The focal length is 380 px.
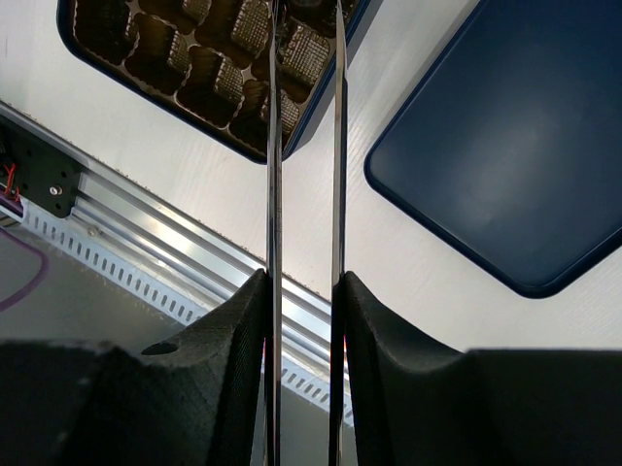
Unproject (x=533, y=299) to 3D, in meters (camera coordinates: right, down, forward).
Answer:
(0.176, 0.054, 0.302)

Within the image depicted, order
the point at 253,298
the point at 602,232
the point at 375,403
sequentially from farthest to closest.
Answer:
the point at 602,232 → the point at 253,298 → the point at 375,403

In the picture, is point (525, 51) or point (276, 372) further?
point (525, 51)

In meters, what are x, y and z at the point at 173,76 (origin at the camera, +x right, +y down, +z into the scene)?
(-0.104, -0.117, 0.283)

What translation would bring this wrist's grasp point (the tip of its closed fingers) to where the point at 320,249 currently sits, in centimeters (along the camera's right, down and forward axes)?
(1.0, -0.2, 19.3)

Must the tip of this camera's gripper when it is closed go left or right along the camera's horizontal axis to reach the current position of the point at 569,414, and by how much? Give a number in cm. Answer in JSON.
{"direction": "right", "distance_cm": 2.4}

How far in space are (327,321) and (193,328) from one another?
29.7 centimetres

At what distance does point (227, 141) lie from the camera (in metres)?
0.26

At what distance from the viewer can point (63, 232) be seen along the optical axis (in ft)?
1.35

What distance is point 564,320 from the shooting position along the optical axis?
312mm

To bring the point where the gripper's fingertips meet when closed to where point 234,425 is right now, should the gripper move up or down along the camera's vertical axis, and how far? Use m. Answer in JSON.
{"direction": "down", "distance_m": 0.019}

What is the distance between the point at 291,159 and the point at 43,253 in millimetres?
326

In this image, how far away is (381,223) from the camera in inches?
12.48

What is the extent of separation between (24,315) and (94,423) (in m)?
0.58

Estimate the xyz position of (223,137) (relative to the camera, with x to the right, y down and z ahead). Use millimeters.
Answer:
(-61, -65, 261)

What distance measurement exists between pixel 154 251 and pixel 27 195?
14.5 cm

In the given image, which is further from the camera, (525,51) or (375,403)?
(525,51)

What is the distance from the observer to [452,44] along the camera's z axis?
24.9 centimetres

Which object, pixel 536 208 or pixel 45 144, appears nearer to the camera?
pixel 536 208

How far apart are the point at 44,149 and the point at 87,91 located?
0.255 feet

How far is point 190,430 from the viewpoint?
0.182ft

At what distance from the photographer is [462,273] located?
1.042ft

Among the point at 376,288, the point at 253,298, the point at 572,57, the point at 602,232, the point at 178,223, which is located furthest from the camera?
the point at 178,223

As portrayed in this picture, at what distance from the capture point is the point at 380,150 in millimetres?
290

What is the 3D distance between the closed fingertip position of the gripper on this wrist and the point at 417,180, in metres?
0.18

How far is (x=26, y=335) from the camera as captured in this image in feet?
1.61

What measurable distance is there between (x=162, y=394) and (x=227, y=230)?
320 mm
